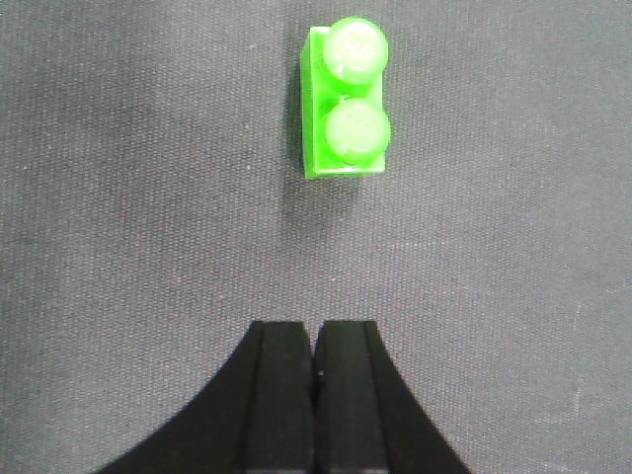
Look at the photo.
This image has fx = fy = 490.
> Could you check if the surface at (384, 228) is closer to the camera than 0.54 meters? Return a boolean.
True
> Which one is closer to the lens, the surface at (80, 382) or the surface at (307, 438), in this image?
The surface at (307, 438)
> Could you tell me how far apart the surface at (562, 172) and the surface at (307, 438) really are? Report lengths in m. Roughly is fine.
0.25 meters
